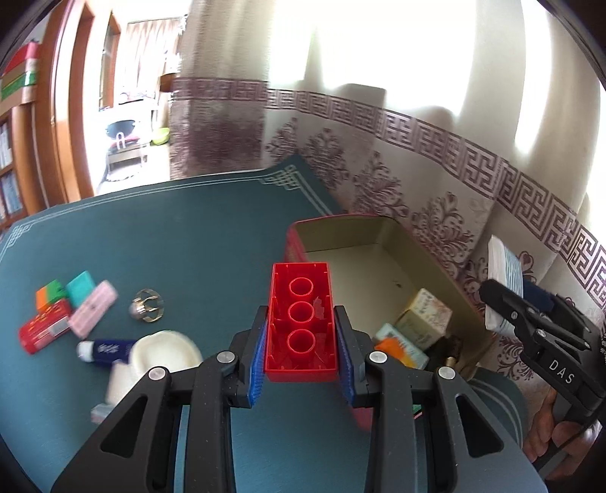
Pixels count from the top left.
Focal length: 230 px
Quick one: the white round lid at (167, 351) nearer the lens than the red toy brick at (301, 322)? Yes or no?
no
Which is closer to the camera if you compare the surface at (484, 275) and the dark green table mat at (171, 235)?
surface at (484, 275)
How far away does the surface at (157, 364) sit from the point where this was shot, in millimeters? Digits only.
151
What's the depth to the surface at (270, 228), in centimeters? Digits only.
36.1
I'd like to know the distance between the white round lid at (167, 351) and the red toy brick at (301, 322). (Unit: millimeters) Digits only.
138
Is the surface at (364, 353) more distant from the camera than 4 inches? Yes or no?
no
